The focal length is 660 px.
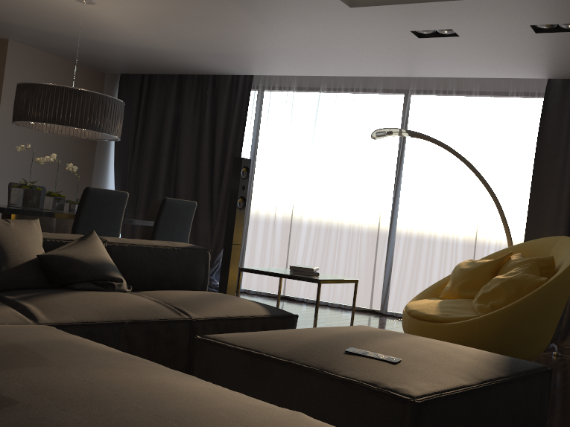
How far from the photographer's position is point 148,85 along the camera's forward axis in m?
8.64

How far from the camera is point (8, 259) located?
3.04 m

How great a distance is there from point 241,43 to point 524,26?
2732 mm

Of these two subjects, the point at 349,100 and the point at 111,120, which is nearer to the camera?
the point at 111,120

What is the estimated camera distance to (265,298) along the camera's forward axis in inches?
298

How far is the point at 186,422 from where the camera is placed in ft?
4.62

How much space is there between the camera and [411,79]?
23.1 feet

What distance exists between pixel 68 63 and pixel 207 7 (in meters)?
3.42

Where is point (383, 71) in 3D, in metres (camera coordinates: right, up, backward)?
(0.98, 1.43, -6.50)

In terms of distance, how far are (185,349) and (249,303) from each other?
1.88 feet

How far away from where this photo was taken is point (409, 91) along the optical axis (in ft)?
23.1

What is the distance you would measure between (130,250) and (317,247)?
12.9 feet

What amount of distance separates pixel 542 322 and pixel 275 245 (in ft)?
13.9

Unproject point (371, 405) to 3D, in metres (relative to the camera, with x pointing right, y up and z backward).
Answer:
(0.26, -0.59, -1.99)

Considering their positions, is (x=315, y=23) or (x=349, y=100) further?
(x=349, y=100)

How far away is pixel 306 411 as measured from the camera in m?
2.16

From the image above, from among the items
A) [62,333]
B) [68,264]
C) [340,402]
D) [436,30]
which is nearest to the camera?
[340,402]

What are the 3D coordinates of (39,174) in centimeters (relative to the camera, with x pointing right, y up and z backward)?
(-276, 44, -799)

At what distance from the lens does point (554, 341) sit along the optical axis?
19.2 feet

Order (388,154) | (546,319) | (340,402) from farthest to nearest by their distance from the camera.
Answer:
(388,154) → (546,319) → (340,402)

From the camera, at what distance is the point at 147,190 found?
27.6 ft

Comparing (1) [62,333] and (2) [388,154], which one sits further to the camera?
(2) [388,154]

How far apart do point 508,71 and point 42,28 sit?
4519 millimetres
